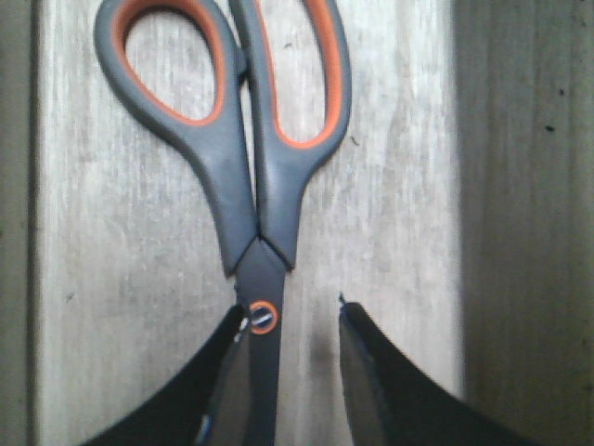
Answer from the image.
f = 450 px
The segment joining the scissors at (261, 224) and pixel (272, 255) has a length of 0.4 inches.
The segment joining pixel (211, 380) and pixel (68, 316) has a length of 3.1 inches.
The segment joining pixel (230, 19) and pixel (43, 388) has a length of 5.1 inches.
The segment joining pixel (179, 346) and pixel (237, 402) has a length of 2.4 inches.
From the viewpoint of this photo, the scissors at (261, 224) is 5.8 inches away.
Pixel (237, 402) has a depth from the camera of 3.6 inches.
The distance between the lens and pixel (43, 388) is 5.3 inches.
